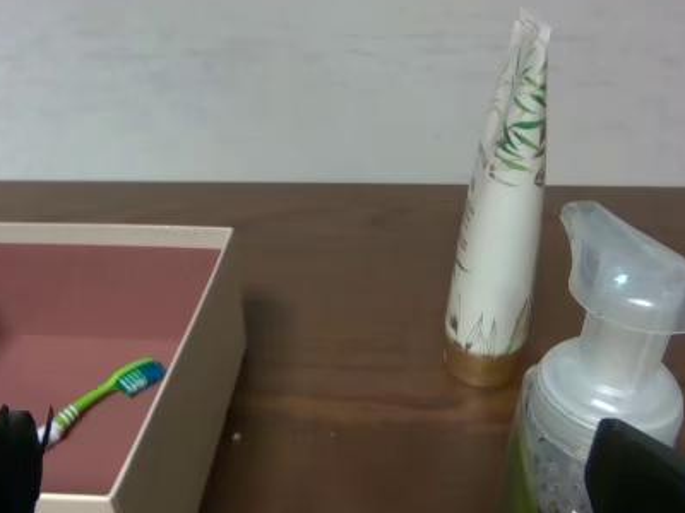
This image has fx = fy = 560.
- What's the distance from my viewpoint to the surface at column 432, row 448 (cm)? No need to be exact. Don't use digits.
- thirty-one centimetres
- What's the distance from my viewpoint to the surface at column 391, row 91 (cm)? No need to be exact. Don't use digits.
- fifty-six centimetres
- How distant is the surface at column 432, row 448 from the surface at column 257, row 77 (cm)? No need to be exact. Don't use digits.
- forty centimetres
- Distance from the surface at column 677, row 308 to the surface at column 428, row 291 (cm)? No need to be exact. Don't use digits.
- twenty-nine centimetres
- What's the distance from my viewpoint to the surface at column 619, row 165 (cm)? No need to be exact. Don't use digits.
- fifty-nine centimetres
